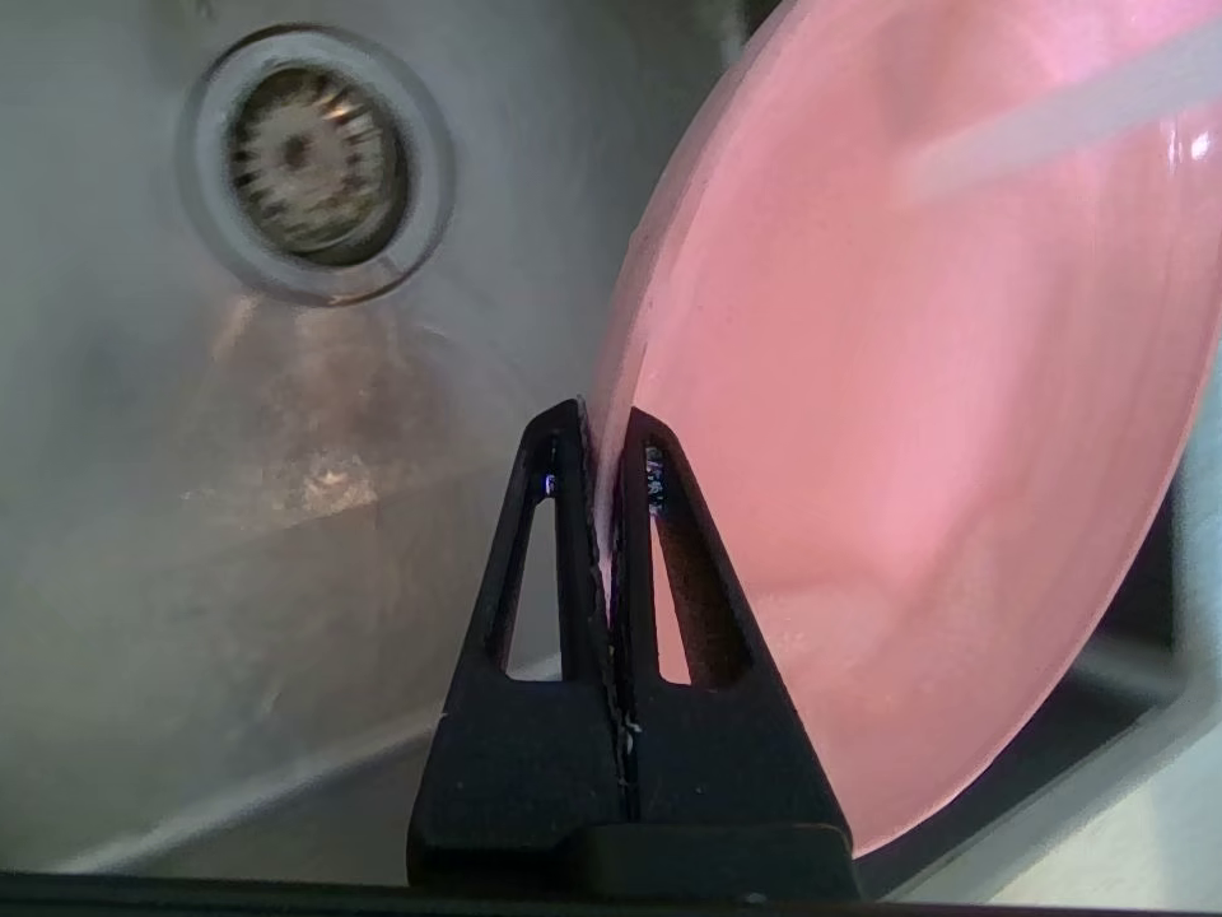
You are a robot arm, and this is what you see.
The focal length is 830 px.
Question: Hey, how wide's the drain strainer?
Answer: 83 mm

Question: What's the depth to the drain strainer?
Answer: 364 mm

